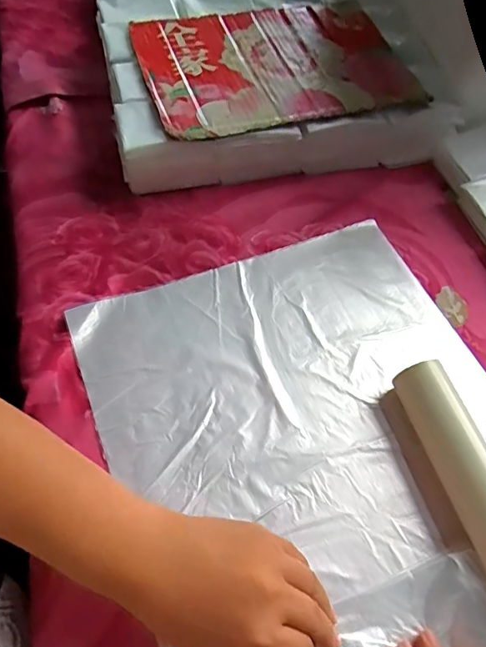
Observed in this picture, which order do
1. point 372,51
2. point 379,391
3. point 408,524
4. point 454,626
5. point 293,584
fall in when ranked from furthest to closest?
point 372,51 > point 379,391 > point 408,524 > point 454,626 > point 293,584

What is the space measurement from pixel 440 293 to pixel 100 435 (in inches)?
12.45

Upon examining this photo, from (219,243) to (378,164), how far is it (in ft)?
0.63

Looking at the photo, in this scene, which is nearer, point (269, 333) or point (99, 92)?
point (269, 333)

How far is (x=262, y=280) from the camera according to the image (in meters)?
0.43

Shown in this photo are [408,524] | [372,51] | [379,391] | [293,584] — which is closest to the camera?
[293,584]

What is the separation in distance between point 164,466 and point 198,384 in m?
0.07

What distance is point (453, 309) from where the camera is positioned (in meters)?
0.43

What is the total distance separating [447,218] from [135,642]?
44.4 cm

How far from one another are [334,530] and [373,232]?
0.27m

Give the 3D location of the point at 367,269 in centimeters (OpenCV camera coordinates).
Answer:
(11.3, -4.9, 43.8)

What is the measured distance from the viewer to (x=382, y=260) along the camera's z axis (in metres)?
0.44

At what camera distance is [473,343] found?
0.41 m

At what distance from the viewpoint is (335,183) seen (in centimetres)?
48.1

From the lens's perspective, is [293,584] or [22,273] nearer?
[293,584]

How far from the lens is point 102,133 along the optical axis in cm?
50.9

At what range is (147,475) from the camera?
333 millimetres

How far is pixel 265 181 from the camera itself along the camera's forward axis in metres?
0.49

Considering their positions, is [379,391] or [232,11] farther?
[232,11]

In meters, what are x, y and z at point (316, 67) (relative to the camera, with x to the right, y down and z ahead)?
(0.076, -0.263, 0.503)

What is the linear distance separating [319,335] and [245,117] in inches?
8.60

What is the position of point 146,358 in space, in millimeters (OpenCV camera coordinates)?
(-76, 28, 380)

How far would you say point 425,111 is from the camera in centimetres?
47.7
